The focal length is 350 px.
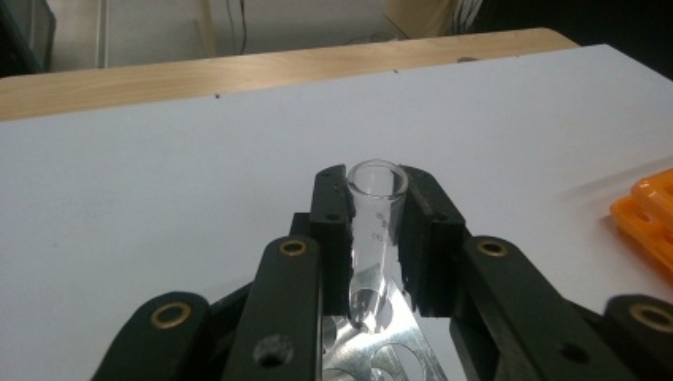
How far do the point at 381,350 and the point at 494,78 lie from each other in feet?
1.334

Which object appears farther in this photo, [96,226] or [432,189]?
[96,226]

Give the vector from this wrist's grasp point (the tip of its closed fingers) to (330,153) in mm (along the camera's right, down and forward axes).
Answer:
(-14, -34, 183)

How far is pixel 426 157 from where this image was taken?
1.006ft

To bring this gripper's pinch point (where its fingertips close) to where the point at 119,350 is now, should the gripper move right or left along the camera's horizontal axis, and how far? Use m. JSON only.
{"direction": "left", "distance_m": 0.043}

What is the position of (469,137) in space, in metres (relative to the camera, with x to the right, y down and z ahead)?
(0.129, -0.052, 0.335)

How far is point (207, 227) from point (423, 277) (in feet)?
0.591

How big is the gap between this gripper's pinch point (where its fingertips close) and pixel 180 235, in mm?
159

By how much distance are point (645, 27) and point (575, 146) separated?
3.098 ft

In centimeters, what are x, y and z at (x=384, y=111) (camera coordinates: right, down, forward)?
(4.9, -7.9, 34.4)

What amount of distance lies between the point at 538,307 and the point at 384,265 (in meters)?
0.047

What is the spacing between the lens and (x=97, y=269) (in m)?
0.201

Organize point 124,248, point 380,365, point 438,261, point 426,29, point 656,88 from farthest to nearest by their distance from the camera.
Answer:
1. point 426,29
2. point 656,88
3. point 124,248
4. point 380,365
5. point 438,261

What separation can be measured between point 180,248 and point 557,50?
620 millimetres

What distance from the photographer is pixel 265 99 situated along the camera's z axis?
0.332 meters

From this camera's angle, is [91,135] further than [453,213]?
Yes

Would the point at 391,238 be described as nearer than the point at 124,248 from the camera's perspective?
Yes

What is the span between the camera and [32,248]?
0.668 ft

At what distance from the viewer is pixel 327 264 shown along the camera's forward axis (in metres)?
0.084

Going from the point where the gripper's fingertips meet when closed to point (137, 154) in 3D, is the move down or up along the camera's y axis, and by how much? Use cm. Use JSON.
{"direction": "up", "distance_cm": 3.0}

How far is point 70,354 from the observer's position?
0.559ft

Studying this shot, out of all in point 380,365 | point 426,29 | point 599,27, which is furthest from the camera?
point 426,29

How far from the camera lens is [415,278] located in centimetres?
8.8

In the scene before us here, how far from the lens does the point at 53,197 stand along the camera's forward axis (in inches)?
9.01

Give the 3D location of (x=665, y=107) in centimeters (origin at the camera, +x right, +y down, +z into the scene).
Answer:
(40.8, -10.3, 42.3)

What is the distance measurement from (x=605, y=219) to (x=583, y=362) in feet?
0.992

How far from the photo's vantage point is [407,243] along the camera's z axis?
0.092m
